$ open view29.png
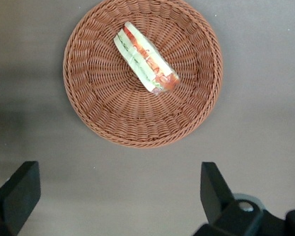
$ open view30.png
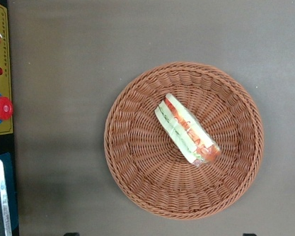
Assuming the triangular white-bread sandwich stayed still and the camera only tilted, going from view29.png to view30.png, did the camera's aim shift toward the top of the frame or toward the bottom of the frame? toward the top of the frame
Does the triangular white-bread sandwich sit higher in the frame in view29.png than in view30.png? yes
